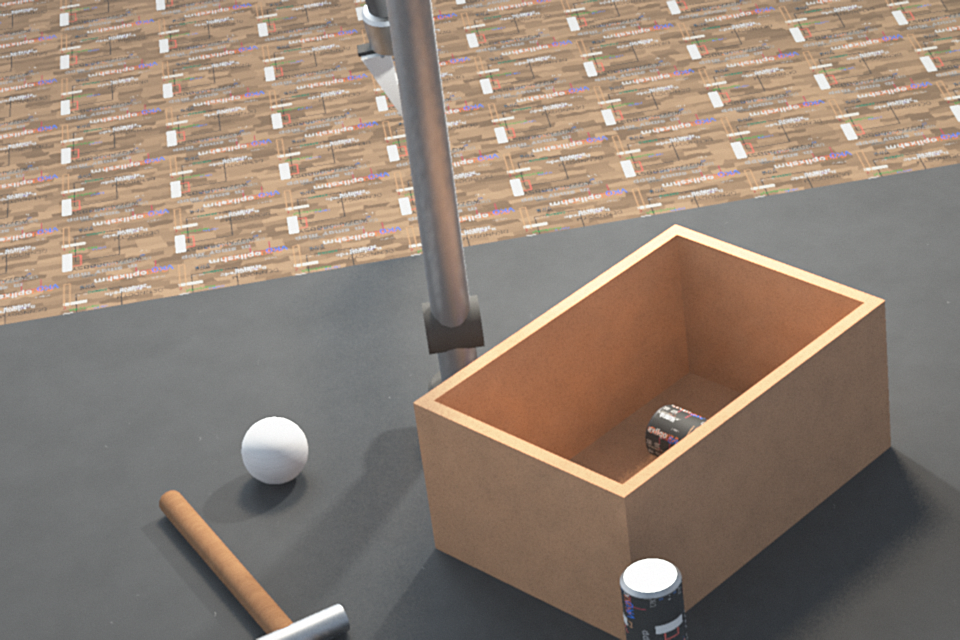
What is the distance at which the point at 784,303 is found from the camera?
2.695 meters

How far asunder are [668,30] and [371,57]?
89.84 inches

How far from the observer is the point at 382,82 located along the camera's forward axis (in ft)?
10.289

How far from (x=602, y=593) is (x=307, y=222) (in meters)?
2.436

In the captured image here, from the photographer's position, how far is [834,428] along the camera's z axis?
2616 mm

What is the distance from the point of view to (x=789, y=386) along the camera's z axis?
253.6 cm

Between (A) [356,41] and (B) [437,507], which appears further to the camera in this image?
(A) [356,41]

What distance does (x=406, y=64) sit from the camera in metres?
2.520

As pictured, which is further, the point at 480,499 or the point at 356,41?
the point at 356,41

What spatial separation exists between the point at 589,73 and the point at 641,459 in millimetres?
2551

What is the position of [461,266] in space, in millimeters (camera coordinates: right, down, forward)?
(-18, -53, 2718)

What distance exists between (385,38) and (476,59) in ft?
7.385

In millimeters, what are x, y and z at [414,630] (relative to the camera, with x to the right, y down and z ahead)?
(-61, 287, 2546)

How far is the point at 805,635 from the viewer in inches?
97.46

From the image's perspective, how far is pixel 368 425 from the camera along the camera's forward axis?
283.9 centimetres

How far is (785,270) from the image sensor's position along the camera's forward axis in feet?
8.787
